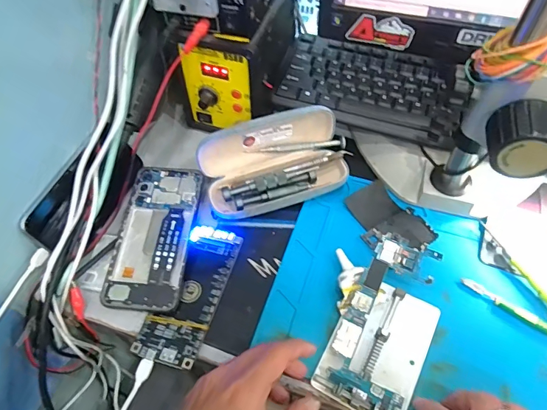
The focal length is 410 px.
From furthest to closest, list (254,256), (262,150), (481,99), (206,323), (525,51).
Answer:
(262,150) > (254,256) > (206,323) > (481,99) > (525,51)

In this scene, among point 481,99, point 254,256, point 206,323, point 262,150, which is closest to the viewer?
point 481,99

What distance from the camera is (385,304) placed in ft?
1.281

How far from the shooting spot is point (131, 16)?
30.8 cm

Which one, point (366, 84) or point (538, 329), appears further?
point (366, 84)

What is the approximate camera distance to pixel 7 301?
1.215 feet

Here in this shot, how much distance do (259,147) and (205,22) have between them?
0.469 ft

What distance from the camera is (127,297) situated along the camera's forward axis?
39.7 cm

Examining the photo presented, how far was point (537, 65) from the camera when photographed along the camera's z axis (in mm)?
297

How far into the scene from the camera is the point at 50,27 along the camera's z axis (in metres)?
0.383

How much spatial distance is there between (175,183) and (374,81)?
264mm

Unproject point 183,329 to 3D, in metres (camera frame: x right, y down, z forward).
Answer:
(-0.084, 0.117, 0.383)

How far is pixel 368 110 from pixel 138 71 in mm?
261

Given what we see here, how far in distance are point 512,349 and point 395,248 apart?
0.442 feet

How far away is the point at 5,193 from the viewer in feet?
1.295

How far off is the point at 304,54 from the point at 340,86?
0.234 ft

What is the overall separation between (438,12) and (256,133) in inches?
9.02

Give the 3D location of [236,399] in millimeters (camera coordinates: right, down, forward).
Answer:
(-25, 133, 280)

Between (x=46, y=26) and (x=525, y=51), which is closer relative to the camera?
(x=525, y=51)

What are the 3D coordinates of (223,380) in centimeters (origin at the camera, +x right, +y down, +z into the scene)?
(-3.6, 12.6, 29.5)

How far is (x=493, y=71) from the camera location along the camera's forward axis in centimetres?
31.2

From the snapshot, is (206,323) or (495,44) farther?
(206,323)

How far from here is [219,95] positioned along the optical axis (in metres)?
0.477
